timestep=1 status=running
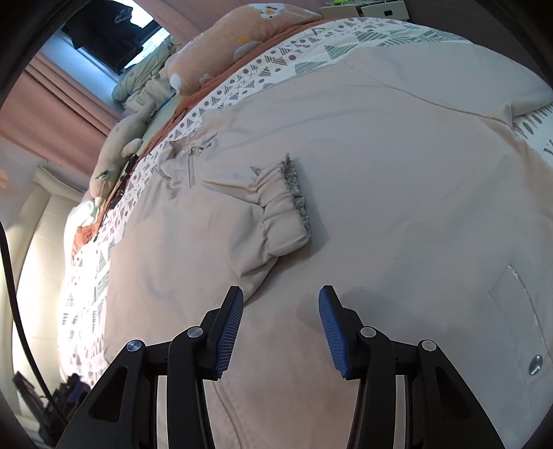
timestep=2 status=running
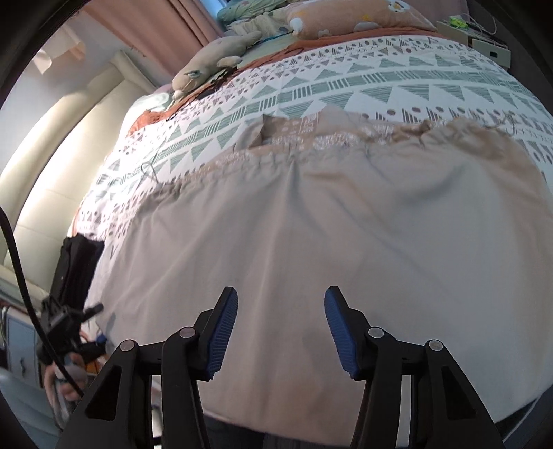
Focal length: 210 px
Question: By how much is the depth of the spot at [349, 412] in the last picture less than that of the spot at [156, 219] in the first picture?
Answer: 20.2 centimeters

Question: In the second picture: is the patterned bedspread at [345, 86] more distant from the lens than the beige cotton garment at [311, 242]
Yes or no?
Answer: yes

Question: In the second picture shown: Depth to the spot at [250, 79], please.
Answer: roughly 56.1 centimeters

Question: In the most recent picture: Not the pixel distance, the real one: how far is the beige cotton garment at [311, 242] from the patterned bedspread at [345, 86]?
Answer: roughly 34.5 centimeters

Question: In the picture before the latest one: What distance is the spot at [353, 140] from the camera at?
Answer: roughly 18.7 centimeters

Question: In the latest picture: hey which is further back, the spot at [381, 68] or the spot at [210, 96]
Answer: the spot at [210, 96]

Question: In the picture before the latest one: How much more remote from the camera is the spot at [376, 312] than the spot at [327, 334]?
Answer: roughly 2.7 centimeters

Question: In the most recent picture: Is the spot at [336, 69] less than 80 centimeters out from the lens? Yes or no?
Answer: yes

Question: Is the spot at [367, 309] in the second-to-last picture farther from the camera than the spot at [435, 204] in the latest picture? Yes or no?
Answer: no

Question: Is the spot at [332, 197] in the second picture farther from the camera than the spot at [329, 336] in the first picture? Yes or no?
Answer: yes

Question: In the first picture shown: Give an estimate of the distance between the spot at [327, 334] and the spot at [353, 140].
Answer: roughly 17.9 centimeters

